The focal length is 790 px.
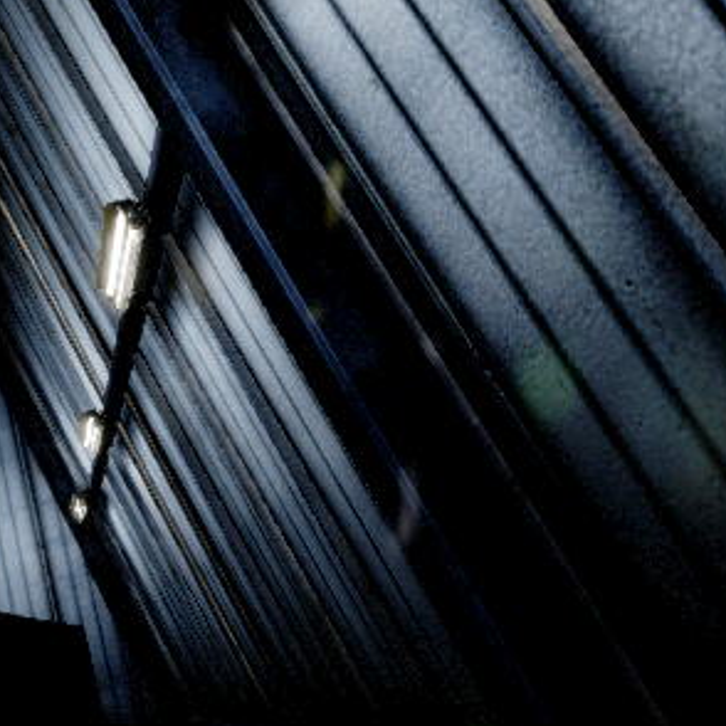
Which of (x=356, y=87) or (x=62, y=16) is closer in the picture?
(x=356, y=87)

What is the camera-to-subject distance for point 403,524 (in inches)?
156

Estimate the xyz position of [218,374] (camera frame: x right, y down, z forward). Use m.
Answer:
(-1.33, 0.09, 7.28)

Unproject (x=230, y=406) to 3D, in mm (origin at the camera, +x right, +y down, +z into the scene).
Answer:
(-1228, 388, 7361)

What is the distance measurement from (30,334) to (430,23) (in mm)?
14174

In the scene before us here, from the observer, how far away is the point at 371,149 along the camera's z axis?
155 inches

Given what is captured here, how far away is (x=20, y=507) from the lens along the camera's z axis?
18631mm

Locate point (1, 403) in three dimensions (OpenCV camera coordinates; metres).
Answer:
(-8.78, 0.95, 19.26)

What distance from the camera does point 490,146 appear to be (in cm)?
325

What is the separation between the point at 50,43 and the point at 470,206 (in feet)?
17.4

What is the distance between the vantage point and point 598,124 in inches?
104

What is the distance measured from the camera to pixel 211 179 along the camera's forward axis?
4173mm

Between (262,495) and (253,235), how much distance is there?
4.10 metres

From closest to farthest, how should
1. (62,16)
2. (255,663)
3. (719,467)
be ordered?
(719,467) < (62,16) < (255,663)

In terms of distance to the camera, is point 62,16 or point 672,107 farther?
point 62,16

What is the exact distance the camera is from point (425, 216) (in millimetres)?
3795

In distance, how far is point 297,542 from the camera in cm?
739

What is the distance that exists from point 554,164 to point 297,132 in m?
1.85

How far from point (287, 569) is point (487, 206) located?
16.8ft

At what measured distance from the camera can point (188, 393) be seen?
27.3 feet

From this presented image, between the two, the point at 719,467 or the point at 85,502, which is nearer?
the point at 719,467

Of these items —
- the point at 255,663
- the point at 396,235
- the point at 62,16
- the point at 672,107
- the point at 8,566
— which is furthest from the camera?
the point at 8,566

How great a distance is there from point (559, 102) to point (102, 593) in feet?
59.5
